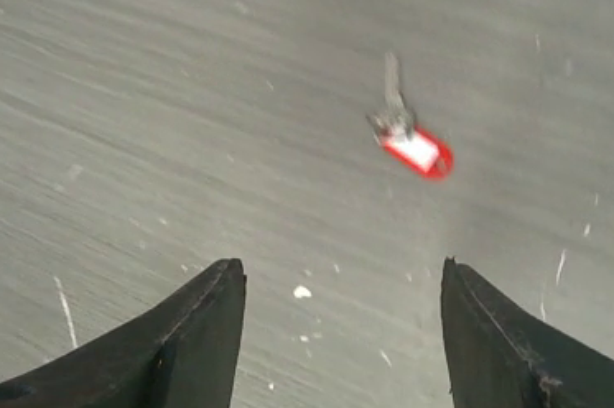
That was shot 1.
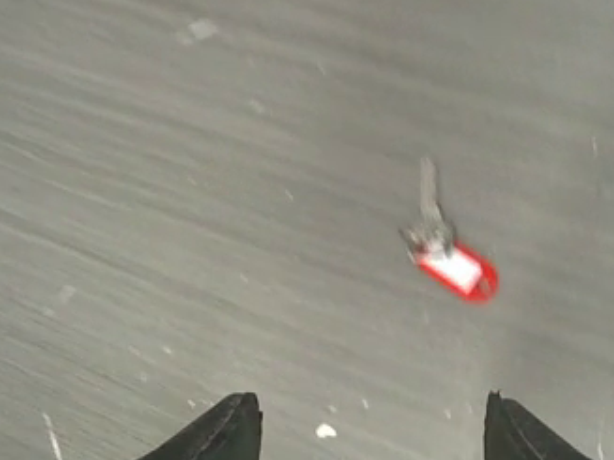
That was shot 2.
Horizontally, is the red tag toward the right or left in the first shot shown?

Right

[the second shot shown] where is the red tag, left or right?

Right

